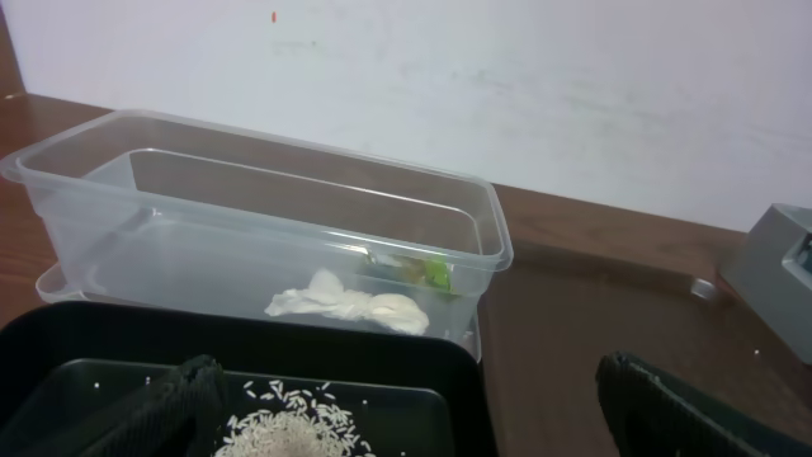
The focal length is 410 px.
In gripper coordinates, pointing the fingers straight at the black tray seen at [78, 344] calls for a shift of 21 centimetres left and 11 centimetres down.
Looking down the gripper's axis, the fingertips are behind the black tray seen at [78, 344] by 13 centimetres.
